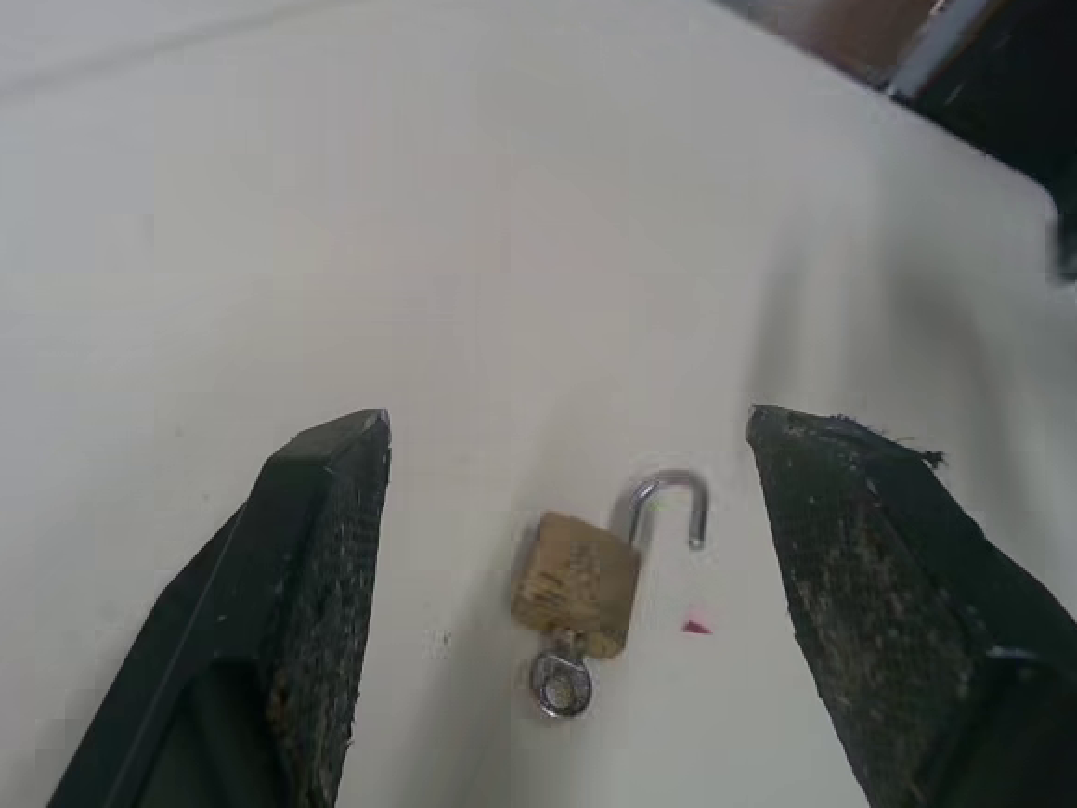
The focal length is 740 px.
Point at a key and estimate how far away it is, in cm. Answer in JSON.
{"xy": [559, 684], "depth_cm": 14.3}
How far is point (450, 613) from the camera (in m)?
0.144
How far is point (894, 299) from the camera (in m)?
0.324
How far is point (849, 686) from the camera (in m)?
0.073
